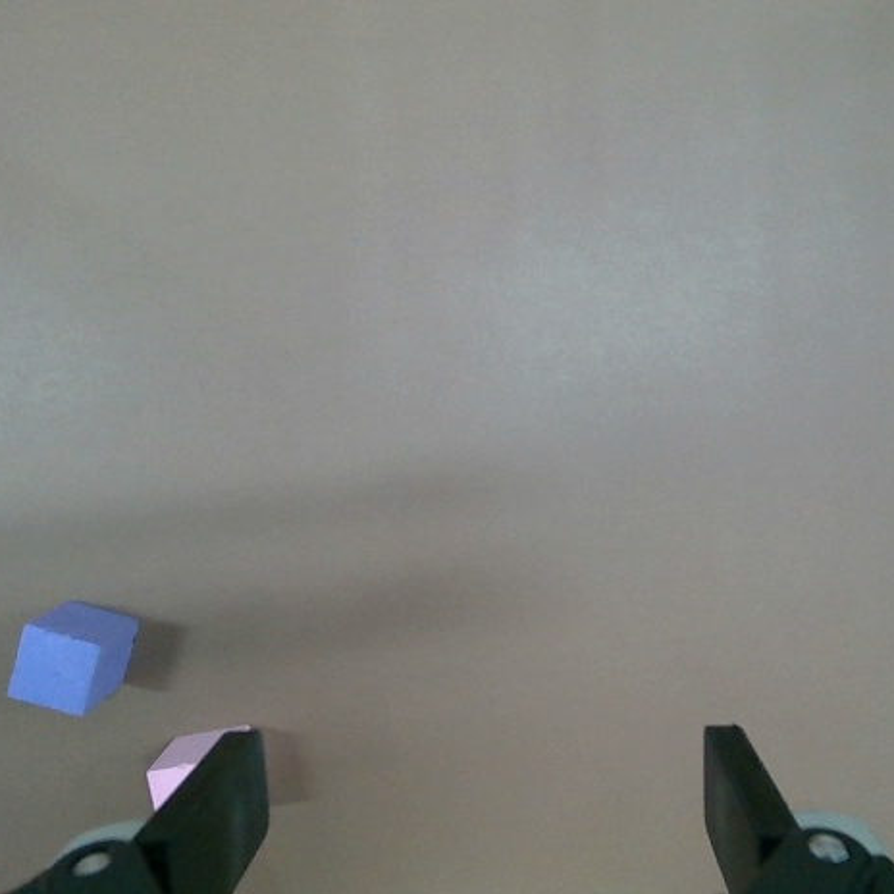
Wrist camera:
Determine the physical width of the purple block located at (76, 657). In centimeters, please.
8.0
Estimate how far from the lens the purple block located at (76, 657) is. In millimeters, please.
549
